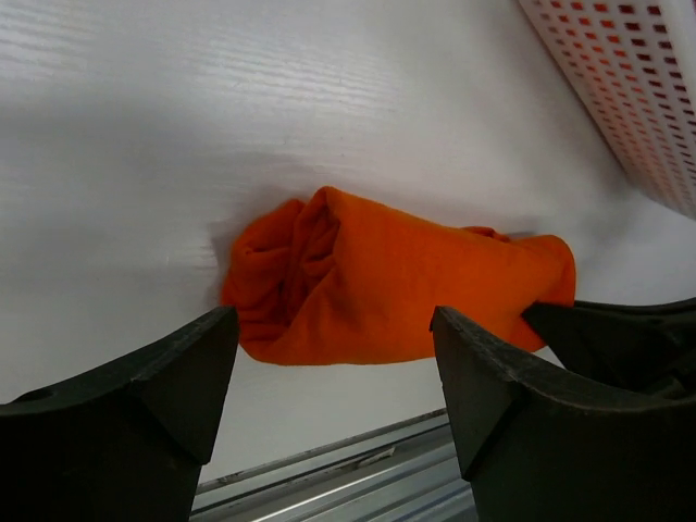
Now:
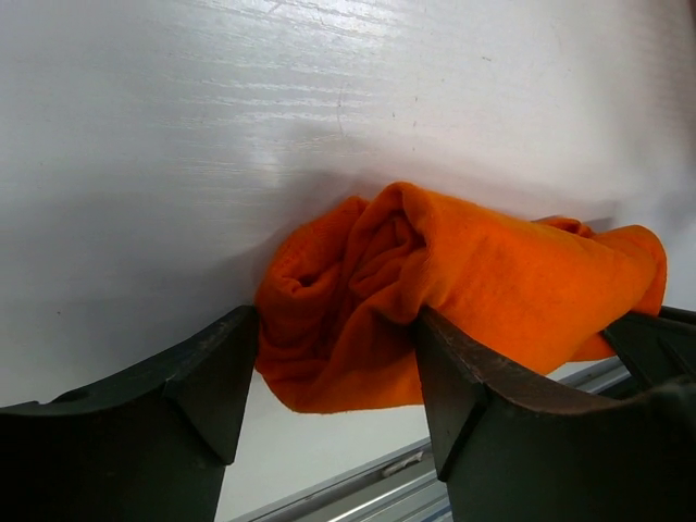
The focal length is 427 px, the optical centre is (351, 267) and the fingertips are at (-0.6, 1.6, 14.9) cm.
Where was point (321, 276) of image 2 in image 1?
[271, 251]
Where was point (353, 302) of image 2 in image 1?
[304, 279]
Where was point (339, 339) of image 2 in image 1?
[297, 311]
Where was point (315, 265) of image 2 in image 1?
[266, 241]
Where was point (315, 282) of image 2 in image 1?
[266, 252]
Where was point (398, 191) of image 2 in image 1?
[324, 192]
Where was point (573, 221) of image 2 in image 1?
[489, 229]
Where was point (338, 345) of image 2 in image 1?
[296, 315]
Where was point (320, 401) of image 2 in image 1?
[278, 356]
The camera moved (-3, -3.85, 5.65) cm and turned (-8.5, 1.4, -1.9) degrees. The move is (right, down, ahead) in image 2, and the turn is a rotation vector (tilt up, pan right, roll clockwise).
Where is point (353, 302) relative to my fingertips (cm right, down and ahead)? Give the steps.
Same point in image 1: (304, 279)
Lens distortion: small
With the camera's turn undone = (304, 279) rotated by (8.5, -1.4, 1.9) degrees = (294, 214)
Disparity in y = 214 - 302 = -88 px
Pixels from centre = 214 - 267 = -53 px
Depth = (focal length × move down - pixels from centre × move ahead) / disparity = (427 × (-3.85) - (-53) × 5.65) / (-88) = (-1643.95 - (-299.45)) / (-88) = -1344.5 / (-88) = 15.3 cm
Right of the camera = (x - centre x) × depth / focal length = (353 - 351) × 15.3 / 427 = 0.1 cm
Down from the camera = (y - centre y) × depth / focal length = (302 - 267) × 15.3 / 427 = 1.3 cm
From the fingertips = (right, down, depth) - fingertips = (0.1, 1.3, 15.3) - (-0.6, 1.6, 14.9) = (0.7, -0.3, 0.4) cm
Would the fingertips close on that exact spot? yes
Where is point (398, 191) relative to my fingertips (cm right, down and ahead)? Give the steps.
Same point in image 1: (324, 192)
Lens distortion: small
With the camera's turn undone = (324, 192) rotated by (8.5, -1.4, 1.9) degrees = (316, 123)
Disparity in x = 316 - 398 = -82 px
Pixels from centre = 316 - 351 = -35 px
Depth = (focal length × move right - pixels from centre × move ahead) / disparity = (427 × (-3) - (-35) × 5.65) / (-82) = (-1281 - (-197.75)) / (-82) = -1083.25 / (-82) = 13.2 cm
Right of the camera = (x - centre x) × depth / focal length = (398 - 351) × 13.2 / 427 = 1.5 cm
Down from the camera = (y - centre y) × depth / focal length = (191 - 267) × 13.2 / 427 = -2.3 cm
From the fingertips = (right, down, depth) - fingertips = (1.5, -2.3, 13.2) - (-0.6, 1.6, 14.9) = (2.1, -3.9, -1.7) cm
Would the fingertips close on that exact spot? no
